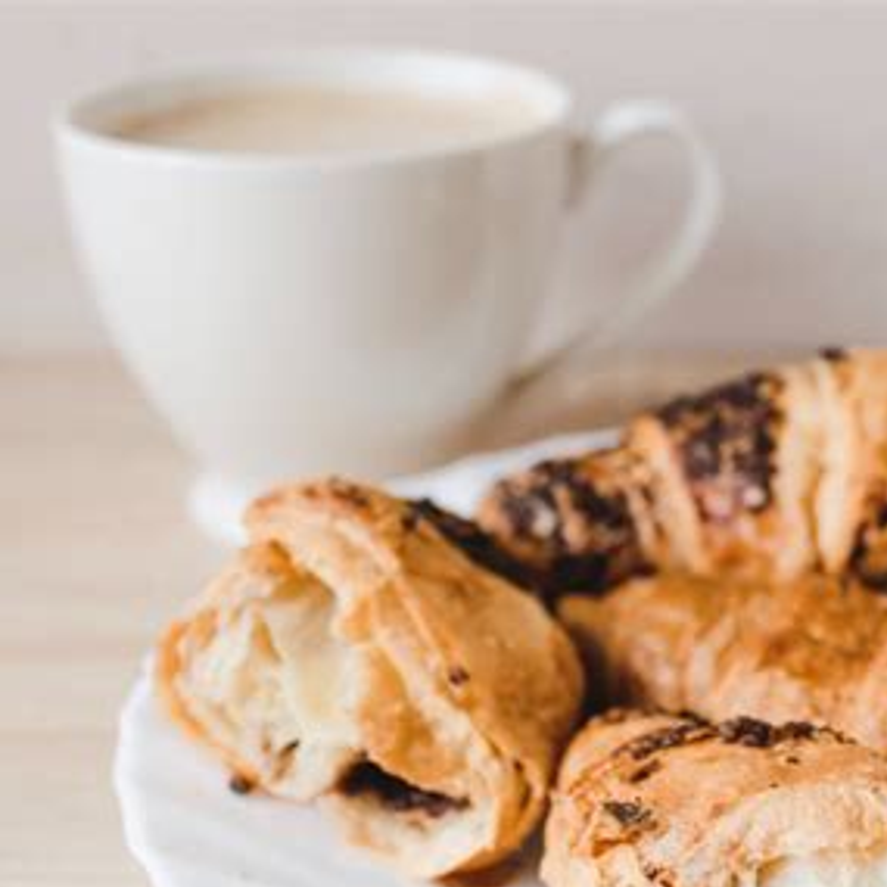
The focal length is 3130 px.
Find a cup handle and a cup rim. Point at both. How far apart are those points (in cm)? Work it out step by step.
Cup handle: at (680, 241), depth ≈ 60.0 cm
Cup rim: at (284, 73), depth ≈ 58.9 cm
Offset across the image ≈ 8.0 cm
Depth offset = 60.0 - 58.9 = 1.1 cm
Total distance = √(offset across the image² + depth offset²) = √(8.0² + 1.1²) = 8.1 cm
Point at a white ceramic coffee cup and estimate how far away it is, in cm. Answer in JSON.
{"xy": [343, 262], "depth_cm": 54.2}
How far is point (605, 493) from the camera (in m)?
0.49
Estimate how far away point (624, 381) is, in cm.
64.9
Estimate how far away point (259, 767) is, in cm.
45.3
